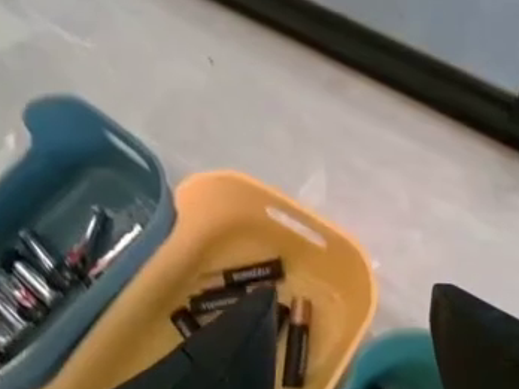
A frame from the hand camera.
Operator: Is the blue tray @ column 88, row 166 more or less of a hazard to an arm working on the left side of the view than to one on the right?
Robot: More
Operator: Does the left half of the photo contain more or less of the blue tray @ column 88, row 166 than the right half?
Robot: More
